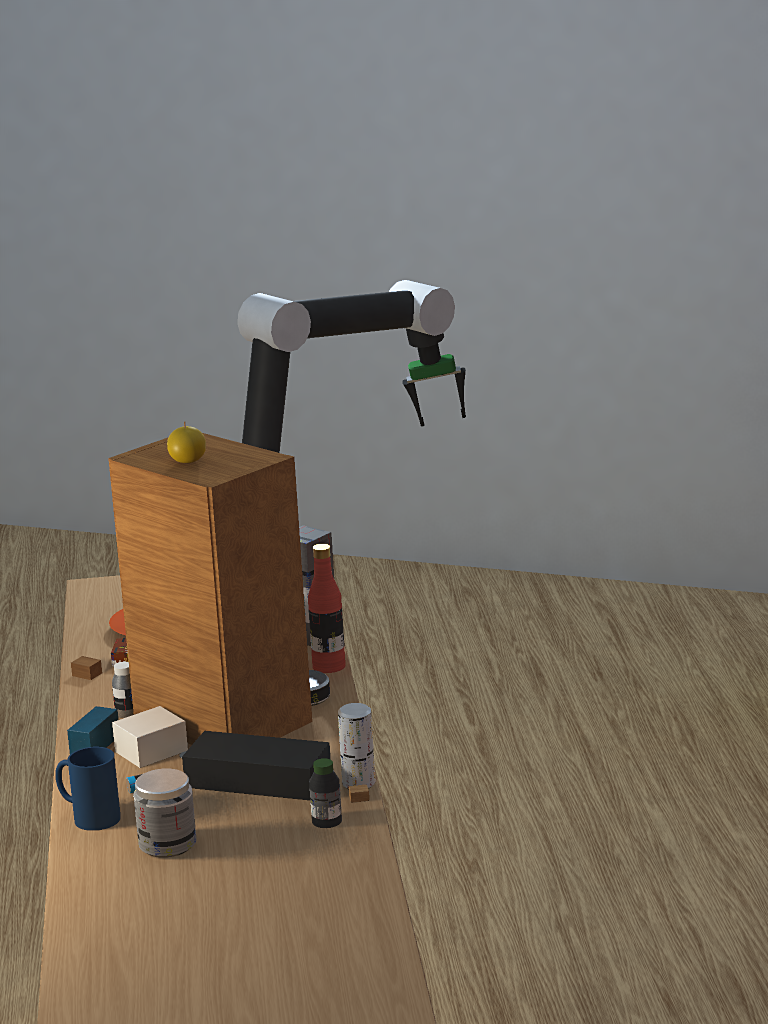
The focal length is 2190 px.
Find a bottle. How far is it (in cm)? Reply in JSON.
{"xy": [325, 795], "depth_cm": 335.6}
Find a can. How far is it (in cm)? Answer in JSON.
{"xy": [356, 745], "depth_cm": 345.4}
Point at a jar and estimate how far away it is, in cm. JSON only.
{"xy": [164, 813], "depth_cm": 328.2}
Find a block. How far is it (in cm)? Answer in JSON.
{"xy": [93, 729], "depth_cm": 363.2}
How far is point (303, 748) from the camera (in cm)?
351.2
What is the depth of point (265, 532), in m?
3.56
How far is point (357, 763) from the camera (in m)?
3.46
